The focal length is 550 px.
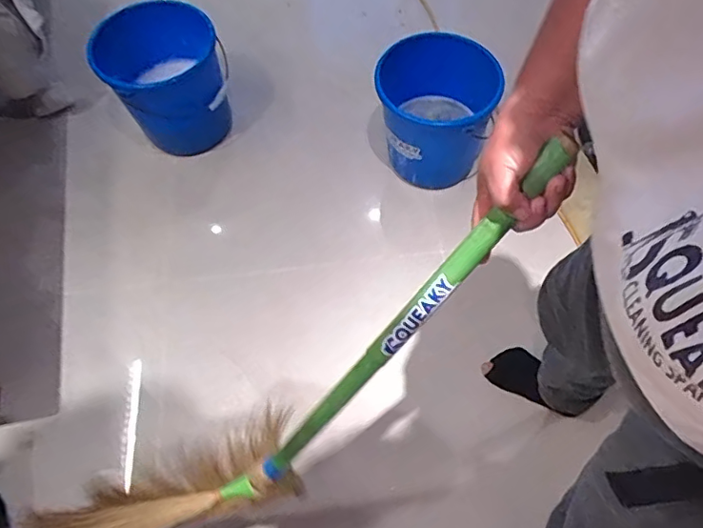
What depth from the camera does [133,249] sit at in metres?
1.313

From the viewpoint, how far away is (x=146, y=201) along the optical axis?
1406 mm

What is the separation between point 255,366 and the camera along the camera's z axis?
113.8 centimetres

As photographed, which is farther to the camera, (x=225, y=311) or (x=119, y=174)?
(x=119, y=174)

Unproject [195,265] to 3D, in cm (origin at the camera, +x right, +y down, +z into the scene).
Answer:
(-35.9, 0.4, 131.9)

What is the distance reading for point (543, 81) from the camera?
41.2 centimetres

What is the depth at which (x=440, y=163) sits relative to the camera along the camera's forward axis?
128.5 centimetres

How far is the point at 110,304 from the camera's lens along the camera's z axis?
1.220 metres

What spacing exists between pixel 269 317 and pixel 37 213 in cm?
63.4

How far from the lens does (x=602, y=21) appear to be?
256 mm

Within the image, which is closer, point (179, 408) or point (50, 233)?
point (179, 408)

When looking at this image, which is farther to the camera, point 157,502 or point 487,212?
point 157,502

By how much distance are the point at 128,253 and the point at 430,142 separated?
729 mm

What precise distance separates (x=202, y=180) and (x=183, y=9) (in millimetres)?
415

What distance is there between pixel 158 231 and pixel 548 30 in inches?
45.07

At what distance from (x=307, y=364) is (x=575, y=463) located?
1.835 ft

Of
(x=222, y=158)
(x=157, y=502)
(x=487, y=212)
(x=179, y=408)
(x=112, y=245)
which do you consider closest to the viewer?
(x=487, y=212)

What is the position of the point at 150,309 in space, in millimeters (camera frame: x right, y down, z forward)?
(-418, 96, 1196)

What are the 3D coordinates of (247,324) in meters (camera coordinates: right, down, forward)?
(-0.220, 0.129, 1.194)

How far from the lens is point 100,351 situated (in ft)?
3.860

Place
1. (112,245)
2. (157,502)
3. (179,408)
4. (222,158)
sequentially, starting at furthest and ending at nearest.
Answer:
(222,158) → (112,245) → (179,408) → (157,502)

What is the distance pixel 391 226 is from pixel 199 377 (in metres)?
0.535

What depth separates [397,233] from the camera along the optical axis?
1.290 metres
